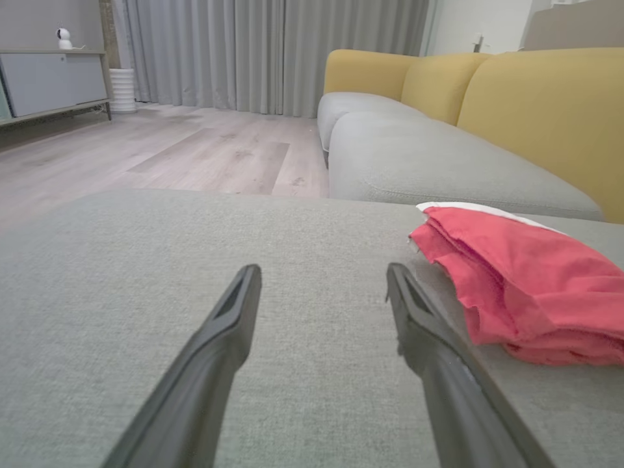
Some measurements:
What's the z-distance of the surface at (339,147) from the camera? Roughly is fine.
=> 1.16 m
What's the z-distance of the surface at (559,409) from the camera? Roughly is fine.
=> 0.17 m
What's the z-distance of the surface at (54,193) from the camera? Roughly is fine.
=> 1.28 m
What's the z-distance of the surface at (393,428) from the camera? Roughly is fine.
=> 0.16 m
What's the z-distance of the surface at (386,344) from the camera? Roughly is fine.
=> 0.21 m
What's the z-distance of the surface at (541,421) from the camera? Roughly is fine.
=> 0.16 m
